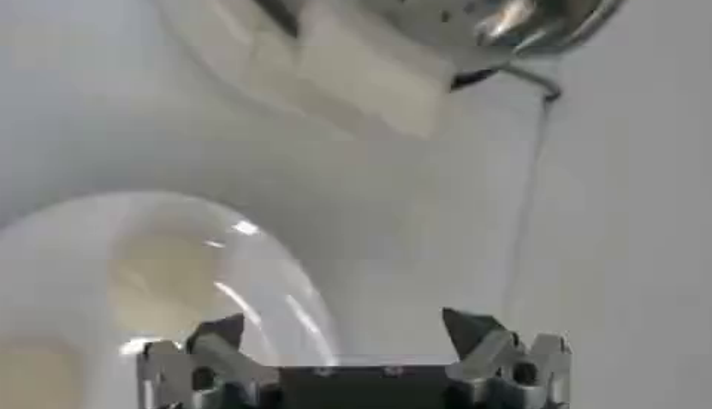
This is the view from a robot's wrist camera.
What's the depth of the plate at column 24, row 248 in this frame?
299 millimeters
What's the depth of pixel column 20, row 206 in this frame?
313 millimeters
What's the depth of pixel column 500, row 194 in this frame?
540 millimeters
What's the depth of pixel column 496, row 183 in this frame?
538 millimeters
